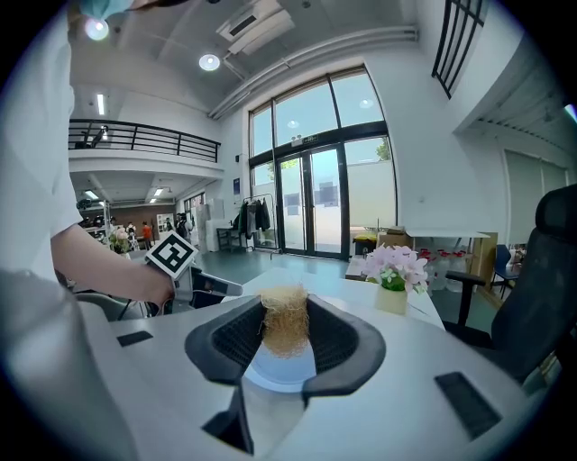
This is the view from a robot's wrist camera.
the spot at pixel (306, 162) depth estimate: 2.8 m.
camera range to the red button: Red button not visible.
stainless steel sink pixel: Not found.
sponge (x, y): (286, 329)
